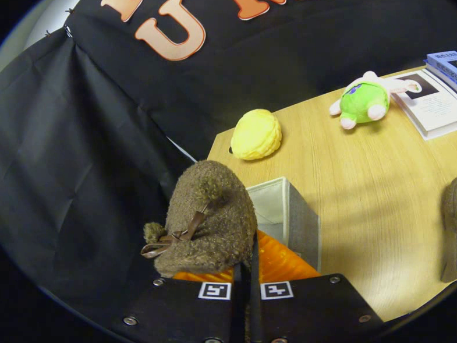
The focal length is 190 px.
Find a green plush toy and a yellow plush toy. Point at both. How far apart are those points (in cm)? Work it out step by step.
Green plush toy: pixel (361, 106), depth ≈ 36.4 cm
Yellow plush toy: pixel (255, 138), depth ≈ 50.8 cm
Offset across the image ≈ 24.7 cm
Depth offset = 50.8 - 36.4 = 14.4 cm
Straight-line distance = √(offset across the image² + depth offset²) = √(24.7² + 14.4²) = 28.6 cm
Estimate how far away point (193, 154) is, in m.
1.125
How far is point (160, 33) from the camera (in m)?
0.571
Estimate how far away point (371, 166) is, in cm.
35.5
